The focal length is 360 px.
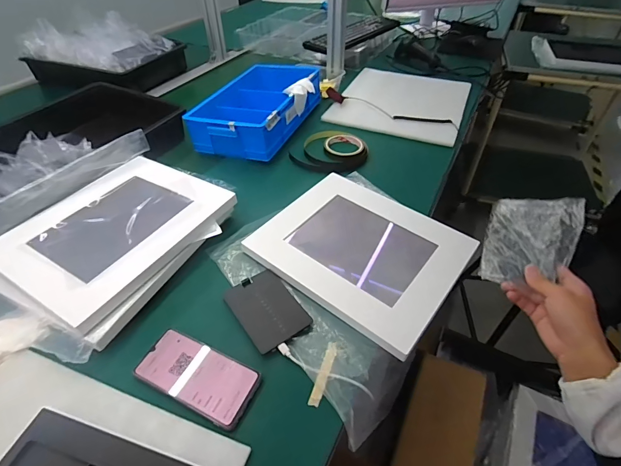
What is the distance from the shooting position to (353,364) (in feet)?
1.503

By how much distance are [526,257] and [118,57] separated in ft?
3.540

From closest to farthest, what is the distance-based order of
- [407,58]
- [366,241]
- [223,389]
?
[223,389], [366,241], [407,58]

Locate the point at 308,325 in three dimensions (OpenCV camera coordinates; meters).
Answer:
(-0.003, 0.128, 0.496)

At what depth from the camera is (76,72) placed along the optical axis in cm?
110.1

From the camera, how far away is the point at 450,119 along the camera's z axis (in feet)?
2.931

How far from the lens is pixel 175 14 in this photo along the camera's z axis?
1.270 meters

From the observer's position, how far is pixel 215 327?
0.503 metres

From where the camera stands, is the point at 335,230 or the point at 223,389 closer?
the point at 223,389

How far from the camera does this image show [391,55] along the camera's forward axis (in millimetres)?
1179

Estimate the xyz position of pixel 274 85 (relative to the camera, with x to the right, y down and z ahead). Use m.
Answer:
(-0.094, -0.384, 0.927)

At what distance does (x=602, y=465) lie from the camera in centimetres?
36.3

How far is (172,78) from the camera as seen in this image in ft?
3.593

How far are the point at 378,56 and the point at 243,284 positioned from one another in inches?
39.08

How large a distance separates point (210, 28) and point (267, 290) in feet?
3.236

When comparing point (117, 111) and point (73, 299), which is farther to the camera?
point (117, 111)

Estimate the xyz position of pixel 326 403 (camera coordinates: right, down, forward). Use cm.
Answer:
(1.9, 20.1, 42.6)

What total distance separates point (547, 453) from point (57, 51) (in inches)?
63.66

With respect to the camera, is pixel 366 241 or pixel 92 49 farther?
pixel 92 49

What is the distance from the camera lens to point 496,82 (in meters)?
1.223

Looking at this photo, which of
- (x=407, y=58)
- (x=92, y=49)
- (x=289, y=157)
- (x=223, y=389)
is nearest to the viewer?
(x=223, y=389)

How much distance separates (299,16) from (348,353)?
4.498 feet

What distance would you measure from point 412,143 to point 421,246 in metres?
0.342
